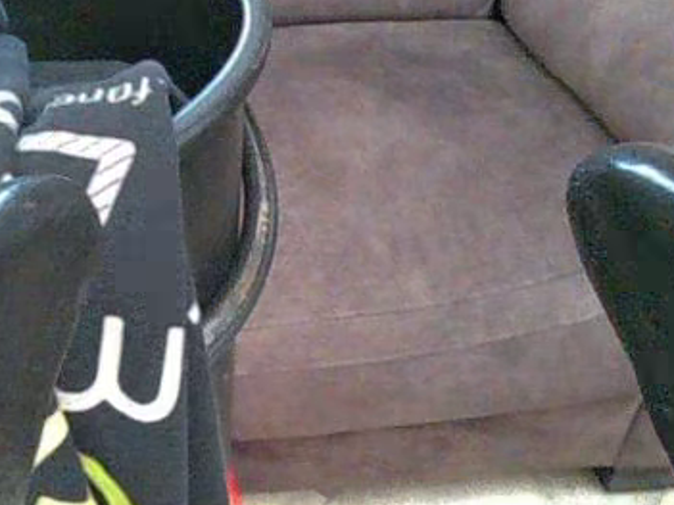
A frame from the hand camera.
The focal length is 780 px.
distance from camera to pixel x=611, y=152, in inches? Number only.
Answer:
3.9
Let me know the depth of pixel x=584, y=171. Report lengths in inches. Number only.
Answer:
4.0
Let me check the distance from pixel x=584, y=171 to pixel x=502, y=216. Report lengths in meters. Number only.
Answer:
0.609
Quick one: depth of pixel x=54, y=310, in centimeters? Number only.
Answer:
8.6
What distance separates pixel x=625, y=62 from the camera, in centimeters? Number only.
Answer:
78.2
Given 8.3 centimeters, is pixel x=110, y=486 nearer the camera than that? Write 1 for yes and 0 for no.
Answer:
0
